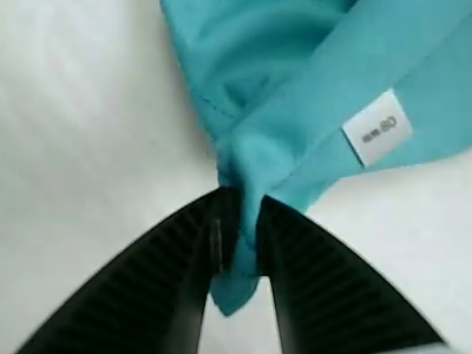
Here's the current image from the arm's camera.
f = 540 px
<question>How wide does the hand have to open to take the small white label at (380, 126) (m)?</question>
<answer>0.017 metres.</answer>
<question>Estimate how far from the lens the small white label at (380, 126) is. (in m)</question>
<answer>0.148 metres.</answer>
